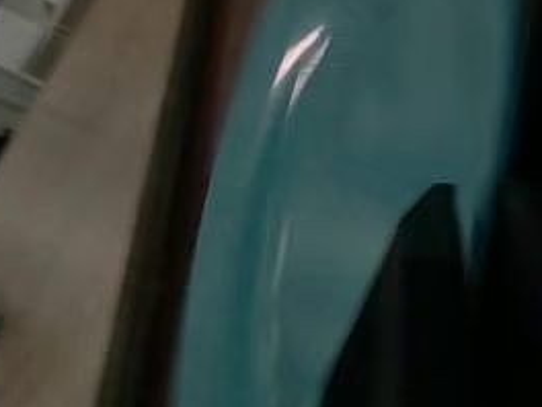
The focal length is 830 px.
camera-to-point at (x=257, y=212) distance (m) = 0.257
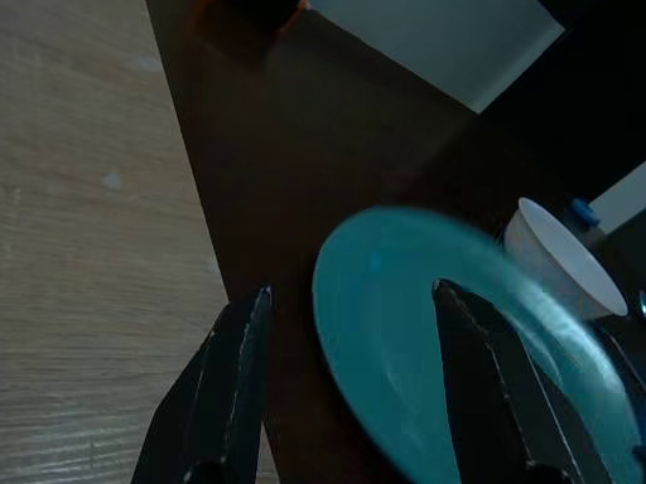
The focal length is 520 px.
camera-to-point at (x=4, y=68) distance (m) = 0.204
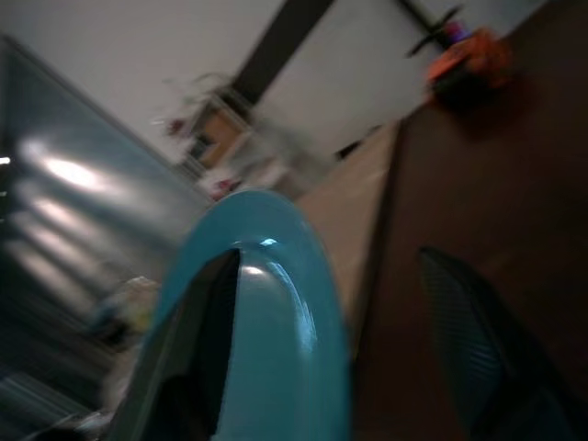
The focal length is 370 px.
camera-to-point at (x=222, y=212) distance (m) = 0.226
